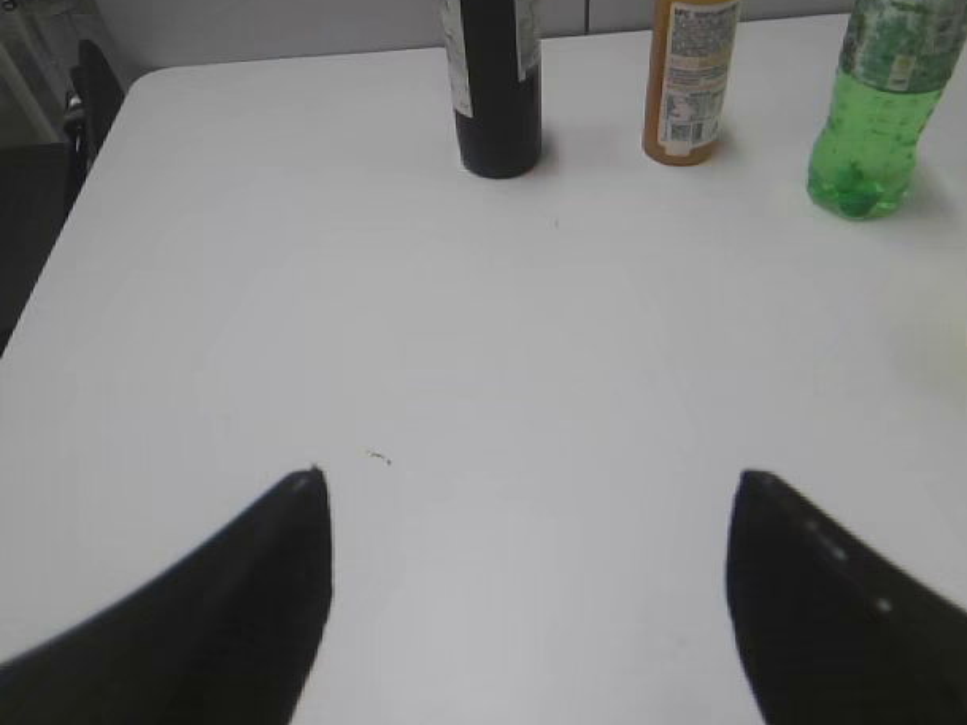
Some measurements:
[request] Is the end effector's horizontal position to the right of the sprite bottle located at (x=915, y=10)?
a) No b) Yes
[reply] a
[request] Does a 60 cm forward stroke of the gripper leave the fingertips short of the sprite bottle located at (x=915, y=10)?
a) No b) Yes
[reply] a
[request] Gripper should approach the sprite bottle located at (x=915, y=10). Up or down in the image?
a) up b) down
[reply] a
